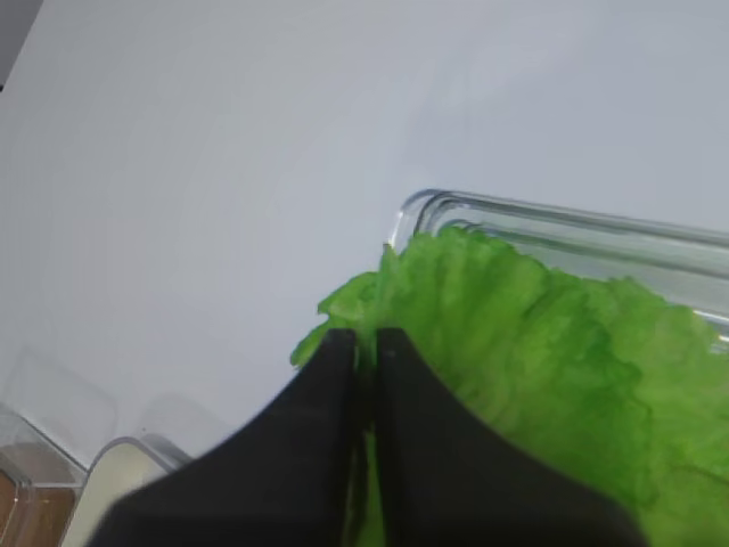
> Could you estimate how far the lettuce at (537,365) is from the camera?
160 millimetres
> Judging from the image, how far is the lettuce at (537,365) from pixel (468,327)?
23 millimetres
> please estimate depth for pixel (638,111)
210 millimetres
> What's nearer the camera in this picture, pixel (530,460) or pixel (326,382)?
pixel (530,460)
> Compare pixel (612,180) with pixel (468,327): which one is closer to the camera?
pixel (468,327)
> In terms of depth, which comes first from the camera: pixel (130,376) or pixel (458,364)?
pixel (458,364)
> What distance is there between pixel (530,460) and pixel (612,180)?
165 millimetres
> Roughly how far is pixel (326,382) from pixel (130,376) in the actual scene?
281 millimetres
